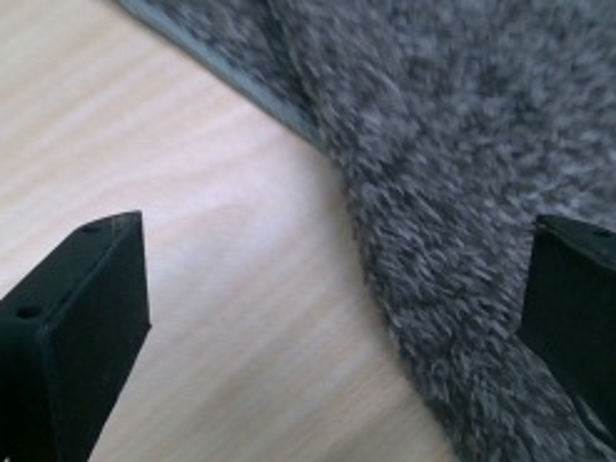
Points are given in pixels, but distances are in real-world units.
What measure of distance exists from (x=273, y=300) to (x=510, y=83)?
93 millimetres

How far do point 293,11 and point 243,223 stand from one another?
0.067 metres

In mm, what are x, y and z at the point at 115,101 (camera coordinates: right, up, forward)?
(-58, 39, 162)

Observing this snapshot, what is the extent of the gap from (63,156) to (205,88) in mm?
46

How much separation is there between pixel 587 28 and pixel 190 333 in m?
0.149

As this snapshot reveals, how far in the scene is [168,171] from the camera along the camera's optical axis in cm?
15.2

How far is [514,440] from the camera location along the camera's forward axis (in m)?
0.111

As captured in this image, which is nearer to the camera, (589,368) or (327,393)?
(589,368)

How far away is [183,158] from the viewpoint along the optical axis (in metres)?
0.153

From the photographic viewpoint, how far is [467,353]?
112 mm

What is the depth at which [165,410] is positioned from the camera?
0.126m

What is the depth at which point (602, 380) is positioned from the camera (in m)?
0.078

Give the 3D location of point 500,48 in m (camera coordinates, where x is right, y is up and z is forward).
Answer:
(0.058, 0.055, 0.163)

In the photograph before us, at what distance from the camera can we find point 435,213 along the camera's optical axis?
0.132 metres

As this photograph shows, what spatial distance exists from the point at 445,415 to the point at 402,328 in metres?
0.021

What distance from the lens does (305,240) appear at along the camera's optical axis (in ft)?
0.469

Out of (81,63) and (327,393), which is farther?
(81,63)

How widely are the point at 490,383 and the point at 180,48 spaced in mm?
132

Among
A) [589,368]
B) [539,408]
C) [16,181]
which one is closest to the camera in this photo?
[589,368]

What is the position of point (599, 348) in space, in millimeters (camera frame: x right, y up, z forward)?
(41, -17, 78)

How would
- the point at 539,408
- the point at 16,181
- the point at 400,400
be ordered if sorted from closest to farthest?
the point at 539,408
the point at 400,400
the point at 16,181

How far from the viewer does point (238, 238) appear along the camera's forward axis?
0.470 ft

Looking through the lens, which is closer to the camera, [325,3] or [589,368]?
[589,368]
